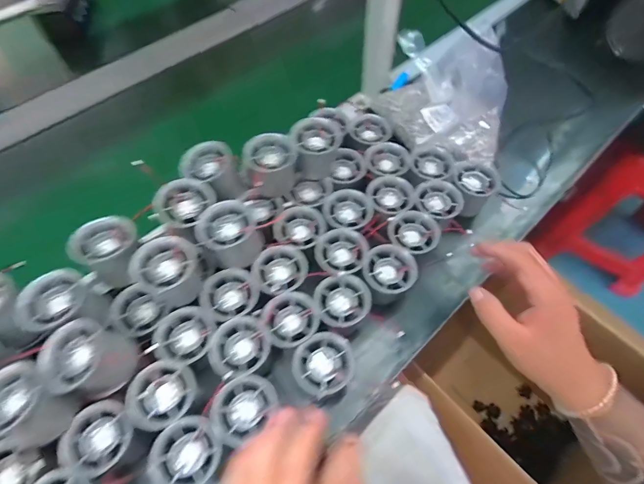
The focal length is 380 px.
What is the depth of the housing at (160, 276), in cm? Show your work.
Opposite edges: (127, 271), (203, 272)
Actual size ≈ 7.6 cm
Size in the image = √((203 - 127)² + (272 - 271)²) = 76 px
Distance = focal length × actual size / size in the image = 380 × 7.6 / 76 = 38.0 cm
